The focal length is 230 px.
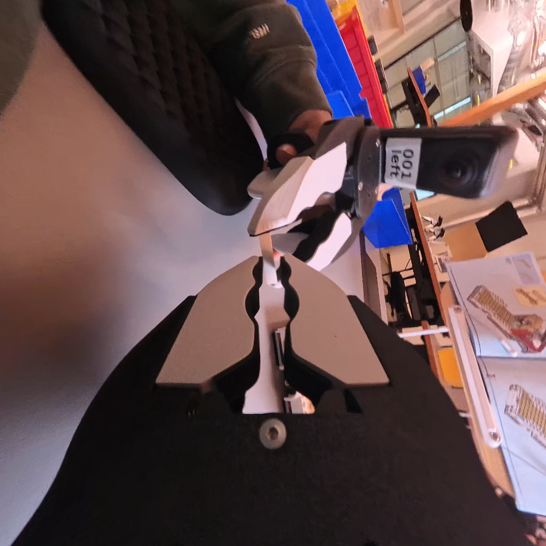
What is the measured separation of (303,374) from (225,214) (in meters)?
0.176

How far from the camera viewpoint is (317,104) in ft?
0.719

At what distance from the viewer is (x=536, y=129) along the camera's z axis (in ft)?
11.937

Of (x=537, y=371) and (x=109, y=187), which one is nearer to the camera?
(x=109, y=187)

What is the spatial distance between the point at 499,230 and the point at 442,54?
512.9 centimetres

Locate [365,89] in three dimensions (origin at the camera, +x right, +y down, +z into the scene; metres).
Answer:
(0.248, -0.493, 0.615)

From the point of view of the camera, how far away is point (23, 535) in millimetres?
40

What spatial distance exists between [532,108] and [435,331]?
5224 millimetres

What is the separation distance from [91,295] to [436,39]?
22.146 ft

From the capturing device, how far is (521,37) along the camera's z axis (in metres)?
3.509

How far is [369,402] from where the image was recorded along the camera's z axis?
0.059 meters

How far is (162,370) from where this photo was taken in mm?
67

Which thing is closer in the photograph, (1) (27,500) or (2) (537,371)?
(1) (27,500)

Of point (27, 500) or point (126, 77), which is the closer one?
point (27, 500)

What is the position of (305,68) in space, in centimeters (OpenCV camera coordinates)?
(3.1, -19.6, 22.0)

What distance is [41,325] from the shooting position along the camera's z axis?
0.105 meters

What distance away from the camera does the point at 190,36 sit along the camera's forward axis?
0.204m

